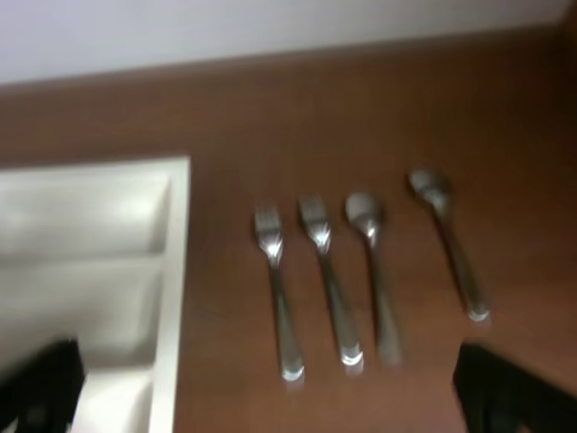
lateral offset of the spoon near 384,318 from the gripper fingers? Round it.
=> right 11 cm
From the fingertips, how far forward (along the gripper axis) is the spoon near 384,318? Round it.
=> around 23 cm
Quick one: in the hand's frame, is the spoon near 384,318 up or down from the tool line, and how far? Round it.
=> down 17 cm
